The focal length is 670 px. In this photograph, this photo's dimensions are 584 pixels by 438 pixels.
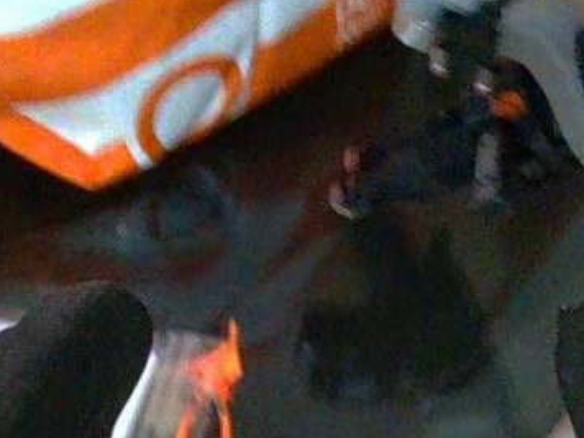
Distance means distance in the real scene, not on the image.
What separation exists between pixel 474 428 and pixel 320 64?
193 mm

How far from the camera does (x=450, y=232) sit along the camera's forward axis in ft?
0.982

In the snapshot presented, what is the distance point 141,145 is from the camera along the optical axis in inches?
11.31

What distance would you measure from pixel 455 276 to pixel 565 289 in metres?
0.051

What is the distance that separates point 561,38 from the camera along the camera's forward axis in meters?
0.221

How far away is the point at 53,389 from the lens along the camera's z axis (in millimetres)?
70

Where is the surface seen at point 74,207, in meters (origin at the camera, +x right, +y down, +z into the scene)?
(-0.091, -0.004, 0.279)

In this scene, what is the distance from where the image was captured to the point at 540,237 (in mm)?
307

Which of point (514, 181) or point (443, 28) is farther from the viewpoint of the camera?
point (514, 181)

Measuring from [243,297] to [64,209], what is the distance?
8.4 cm

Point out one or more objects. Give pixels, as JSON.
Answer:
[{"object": "orange ring", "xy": [205, 432]}]

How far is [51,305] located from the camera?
8.2 cm

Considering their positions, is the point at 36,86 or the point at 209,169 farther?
the point at 209,169

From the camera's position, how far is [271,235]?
285mm

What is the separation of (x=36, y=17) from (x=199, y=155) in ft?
0.322

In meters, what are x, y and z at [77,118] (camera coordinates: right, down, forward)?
(-0.084, -0.039, 0.264)

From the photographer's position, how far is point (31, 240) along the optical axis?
266mm

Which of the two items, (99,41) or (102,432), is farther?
(99,41)
